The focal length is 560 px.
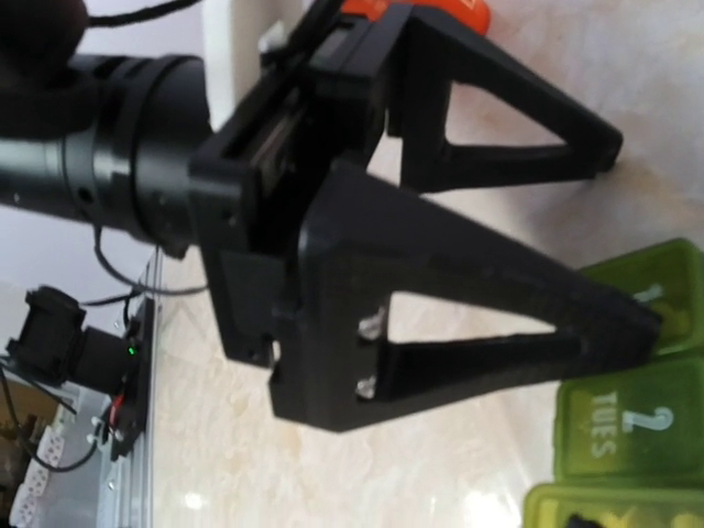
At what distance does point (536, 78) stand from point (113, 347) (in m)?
0.497

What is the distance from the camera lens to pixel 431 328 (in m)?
0.222

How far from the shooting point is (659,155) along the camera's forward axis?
16.3 centimetres

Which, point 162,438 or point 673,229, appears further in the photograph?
point 162,438

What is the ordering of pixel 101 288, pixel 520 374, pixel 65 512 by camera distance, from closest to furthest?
pixel 520 374
pixel 65 512
pixel 101 288

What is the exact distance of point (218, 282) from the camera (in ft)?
0.399

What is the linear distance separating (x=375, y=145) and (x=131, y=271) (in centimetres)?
67.9

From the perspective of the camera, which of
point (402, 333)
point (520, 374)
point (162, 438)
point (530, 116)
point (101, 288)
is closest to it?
point (520, 374)

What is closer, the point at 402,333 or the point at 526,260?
the point at 526,260

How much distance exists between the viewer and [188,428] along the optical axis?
15.55 inches

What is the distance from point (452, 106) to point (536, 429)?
17.3 centimetres

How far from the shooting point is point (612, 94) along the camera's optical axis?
0.189 m

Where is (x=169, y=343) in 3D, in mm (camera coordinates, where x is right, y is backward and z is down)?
(-168, -518, 75)

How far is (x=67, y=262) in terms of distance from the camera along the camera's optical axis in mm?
723

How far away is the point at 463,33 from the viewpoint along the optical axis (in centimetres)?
16.5

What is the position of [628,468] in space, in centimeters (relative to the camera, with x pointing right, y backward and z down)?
(6.1, -11.0, 4.4)

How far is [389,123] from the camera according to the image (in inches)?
7.50

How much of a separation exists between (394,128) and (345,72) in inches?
2.38

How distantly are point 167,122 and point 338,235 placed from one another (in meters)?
0.072

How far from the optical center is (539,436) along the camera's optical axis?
16.0 centimetres

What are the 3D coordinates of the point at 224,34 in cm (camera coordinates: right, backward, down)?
(-2.5, -10.7, -4.6)

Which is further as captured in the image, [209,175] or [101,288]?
[101,288]

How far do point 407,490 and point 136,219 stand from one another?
13.2 cm
